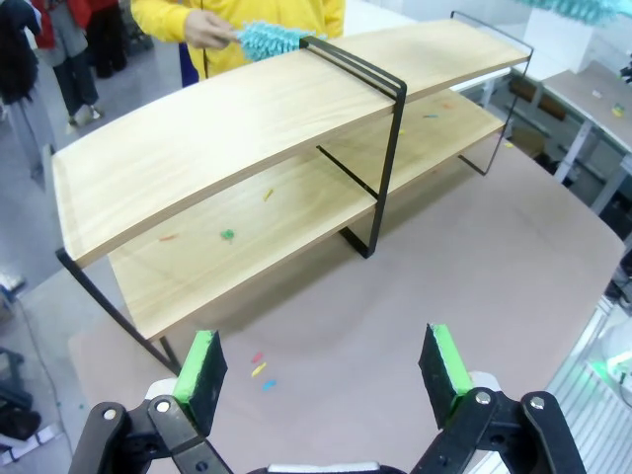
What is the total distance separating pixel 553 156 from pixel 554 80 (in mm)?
1037

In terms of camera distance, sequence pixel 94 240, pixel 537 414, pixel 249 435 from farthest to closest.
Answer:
pixel 249 435, pixel 94 240, pixel 537 414

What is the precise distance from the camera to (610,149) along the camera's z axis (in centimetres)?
241.9

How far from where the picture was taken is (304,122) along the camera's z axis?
15.10 inches

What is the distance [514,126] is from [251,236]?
103.94 inches

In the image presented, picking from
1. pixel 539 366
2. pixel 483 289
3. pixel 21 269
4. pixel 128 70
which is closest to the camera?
pixel 539 366

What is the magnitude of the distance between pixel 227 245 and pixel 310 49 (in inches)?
12.69

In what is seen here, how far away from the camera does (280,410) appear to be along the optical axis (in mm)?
516

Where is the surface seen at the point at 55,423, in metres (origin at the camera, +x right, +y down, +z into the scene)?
(-1.168, 0.813, 1.153)

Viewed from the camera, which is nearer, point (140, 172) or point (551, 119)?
point (140, 172)

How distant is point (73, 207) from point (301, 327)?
0.409 meters

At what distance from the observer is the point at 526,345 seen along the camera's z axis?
1.864ft

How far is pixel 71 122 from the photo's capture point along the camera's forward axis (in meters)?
2.203

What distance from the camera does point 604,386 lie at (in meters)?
0.619

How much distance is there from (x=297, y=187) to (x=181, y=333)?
1.067 feet

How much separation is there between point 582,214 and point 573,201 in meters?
0.045

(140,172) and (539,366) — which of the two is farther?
(539,366)

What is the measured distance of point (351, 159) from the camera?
2.004ft

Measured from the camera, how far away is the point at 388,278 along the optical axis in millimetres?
655

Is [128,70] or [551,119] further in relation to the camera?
[128,70]

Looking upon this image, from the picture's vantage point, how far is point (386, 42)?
0.521 m

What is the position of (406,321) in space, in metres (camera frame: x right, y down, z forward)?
(0.159, 0.139, 0.606)

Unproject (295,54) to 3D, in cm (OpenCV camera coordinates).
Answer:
(-3.0, -28.1, 48.8)
